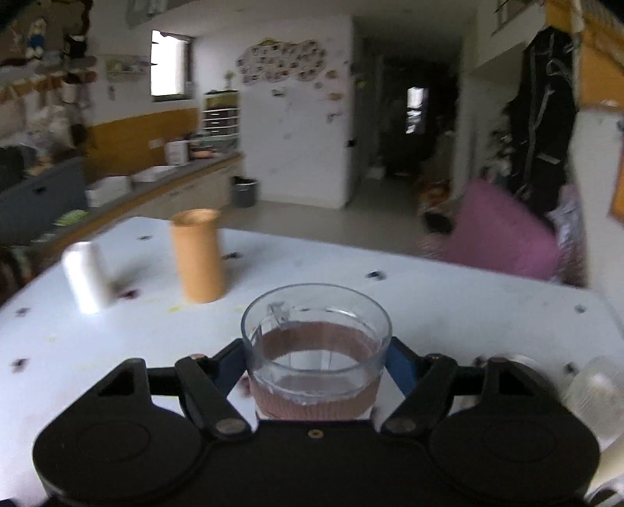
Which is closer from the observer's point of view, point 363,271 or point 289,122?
point 363,271

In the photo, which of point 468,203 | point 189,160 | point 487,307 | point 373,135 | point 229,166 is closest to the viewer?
point 487,307

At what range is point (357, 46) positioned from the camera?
216.7 cm

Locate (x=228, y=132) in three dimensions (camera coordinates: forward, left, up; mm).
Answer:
(2518, 881, 1347)

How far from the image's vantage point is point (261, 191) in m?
2.90

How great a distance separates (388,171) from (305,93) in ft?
6.70

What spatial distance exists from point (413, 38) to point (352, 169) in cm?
169.1

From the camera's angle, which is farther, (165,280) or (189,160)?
(189,160)

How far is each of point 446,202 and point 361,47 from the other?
182.5 centimetres

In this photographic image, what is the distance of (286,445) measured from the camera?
1.96 inches

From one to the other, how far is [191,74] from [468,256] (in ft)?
10.26

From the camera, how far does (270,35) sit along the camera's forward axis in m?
2.04

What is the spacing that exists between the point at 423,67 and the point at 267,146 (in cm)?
265.5

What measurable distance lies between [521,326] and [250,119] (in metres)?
2.87

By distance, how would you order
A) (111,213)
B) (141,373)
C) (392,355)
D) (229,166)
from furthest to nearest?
1. (229,166)
2. (111,213)
3. (392,355)
4. (141,373)

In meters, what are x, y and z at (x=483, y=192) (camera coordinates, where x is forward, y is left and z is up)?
(0.984, -0.646, 0.309)

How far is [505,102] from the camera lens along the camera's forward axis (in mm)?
1697

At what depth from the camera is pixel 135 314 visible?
352 mm

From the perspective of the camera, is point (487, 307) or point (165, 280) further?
point (165, 280)

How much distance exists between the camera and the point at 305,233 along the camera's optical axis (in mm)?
2276

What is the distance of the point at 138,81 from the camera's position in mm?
1719

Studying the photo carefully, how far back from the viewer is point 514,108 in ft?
2.58

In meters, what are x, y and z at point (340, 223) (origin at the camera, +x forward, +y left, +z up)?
(2.455, -0.183, 0.400)
